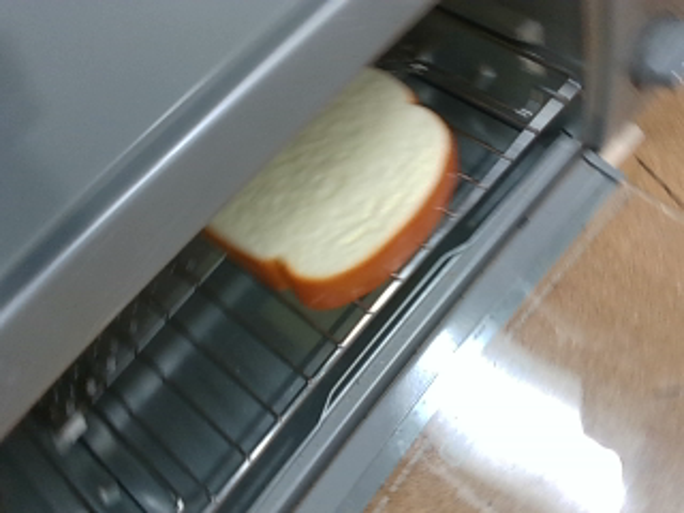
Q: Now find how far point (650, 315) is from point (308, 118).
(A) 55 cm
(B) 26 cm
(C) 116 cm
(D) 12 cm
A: (B) 26 cm
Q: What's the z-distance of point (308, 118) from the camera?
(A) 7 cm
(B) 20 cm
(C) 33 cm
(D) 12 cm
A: (B) 20 cm
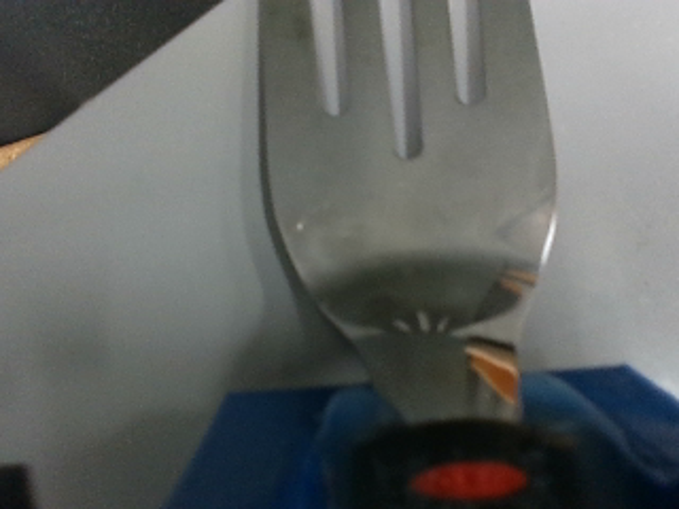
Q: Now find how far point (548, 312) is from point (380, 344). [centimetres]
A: 3 cm.
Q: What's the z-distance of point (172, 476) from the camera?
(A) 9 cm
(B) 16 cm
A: (A) 9 cm
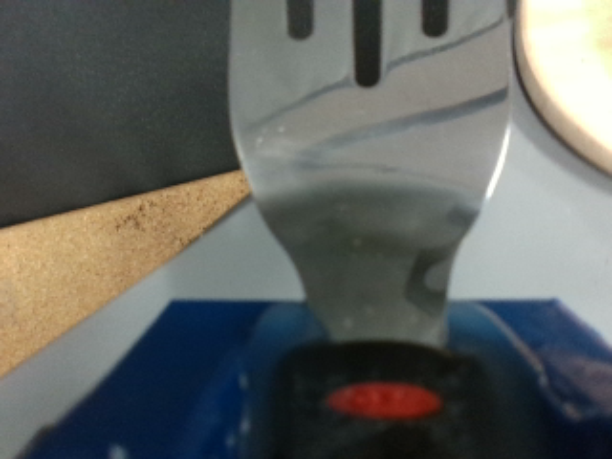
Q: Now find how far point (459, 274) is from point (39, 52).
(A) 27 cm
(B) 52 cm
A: (A) 27 cm
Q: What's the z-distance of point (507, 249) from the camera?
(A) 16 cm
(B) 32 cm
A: (A) 16 cm
